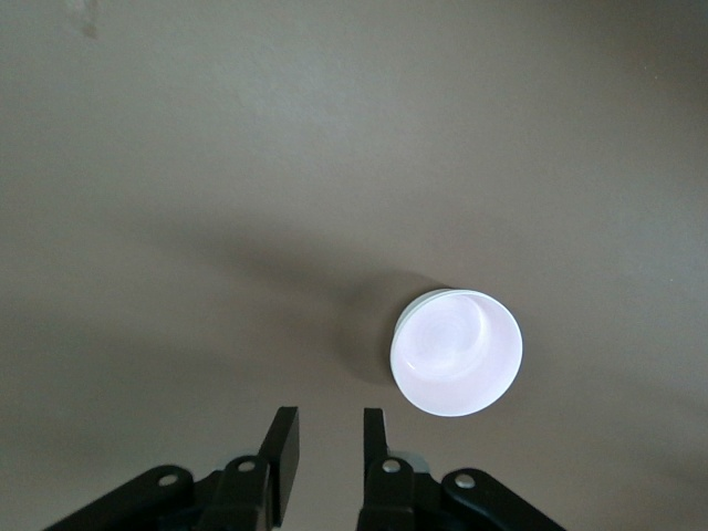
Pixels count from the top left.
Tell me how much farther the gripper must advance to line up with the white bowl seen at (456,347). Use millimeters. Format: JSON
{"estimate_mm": 253}
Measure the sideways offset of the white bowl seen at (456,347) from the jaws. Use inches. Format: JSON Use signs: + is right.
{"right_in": 4.2}
